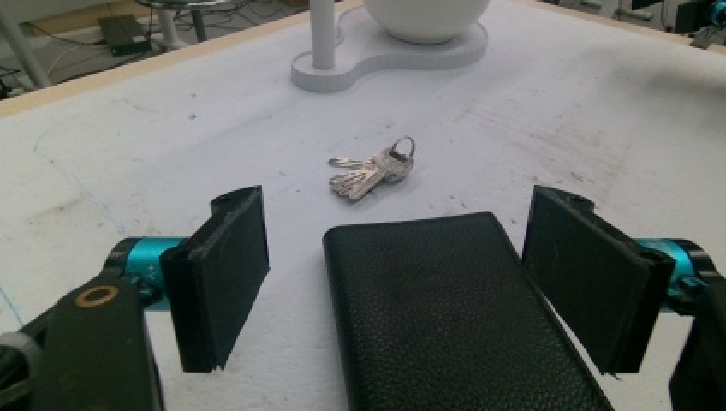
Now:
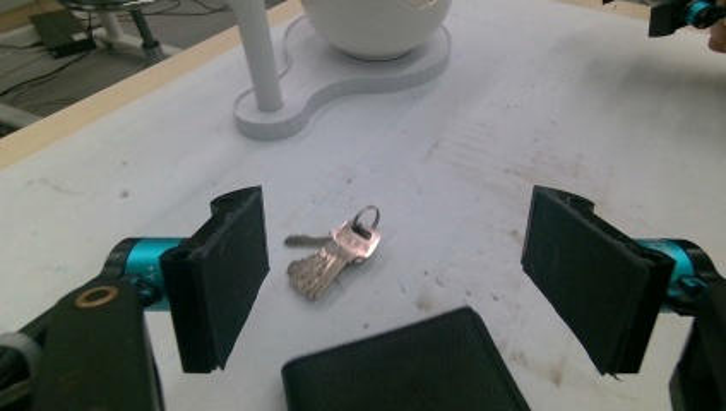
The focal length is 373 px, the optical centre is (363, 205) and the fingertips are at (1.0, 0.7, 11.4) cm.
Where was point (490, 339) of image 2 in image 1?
[507, 237]
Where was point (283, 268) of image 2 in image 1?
[326, 179]
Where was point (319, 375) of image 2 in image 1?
[356, 240]
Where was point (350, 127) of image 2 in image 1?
[391, 90]
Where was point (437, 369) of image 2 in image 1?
[459, 250]
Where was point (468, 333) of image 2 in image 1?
[488, 230]
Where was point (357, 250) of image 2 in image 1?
[392, 169]
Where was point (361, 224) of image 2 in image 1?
[398, 151]
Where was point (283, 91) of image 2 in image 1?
[336, 56]
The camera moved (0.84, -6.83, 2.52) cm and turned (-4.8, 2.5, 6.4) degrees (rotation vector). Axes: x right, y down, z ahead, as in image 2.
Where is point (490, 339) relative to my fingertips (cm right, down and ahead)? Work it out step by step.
Same point in image 1: (507, 237)
Lens distortion: small
With the camera's turn undone = (507, 237) rotated by (4.8, -2.5, -6.4) degrees = (489, 190)
Disparity in y = 190 - 339 = -149 px
Pixels from centre = 190 - 205 = -15 px
Depth = (focal length * move down - pixels from centre * move ahead) / disparity = (373 * (-6.83) - (-15) * 2.52) / (-149) = (-2547.59 - (-37.8)) / (-149) = -2509.79 / (-149) = 16.8 cm
Right of the camera = (x - centre x) * depth / focal length = (490 - 363) * 16.8 / 373 = 5.7 cm
Down from the camera = (y - centre y) * depth / focal length = (339 - 205) * 16.8 / 373 = 6.0 cm
Offset = (right, down, depth) - fingertips = (5.7, 6.0, 16.8) - (1.0, 0.7, 11.4) = (4.7, 5.3, 5.4) cm
Is that point where the fingertips would close? no
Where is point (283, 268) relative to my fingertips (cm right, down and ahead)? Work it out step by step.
Same point in image 1: (326, 179)
Lens distortion: small
With the camera's turn undone = (326, 179) rotated by (4.8, -2.5, -6.4) degrees = (305, 152)
Disparity in y = 152 - 268 = -116 px
Pixels from centre = 152 - 205 = -53 px
Depth = (focal length * move down - pixels from centre * move ahead) / disparity = (373 * (-6.83) - (-53) * 2.52) / (-116) = (-2547.59 - (-133.56)) / (-116) = -2414.03 / (-116) = 20.8 cm
Right of the camera = (x - centre x) * depth / focal length = (283 - 363) * 20.8 / 373 = -4.5 cm
Down from the camera = (y - centre y) * depth / focal length = (268 - 205) * 20.8 / 373 = 3.5 cm
Offset = (right, down, depth) - fingertips = (-4.5, 3.5, 20.8) - (1.0, 0.7, 11.4) = (-5.5, 2.8, 9.4) cm
Is that point where the fingertips would close? no
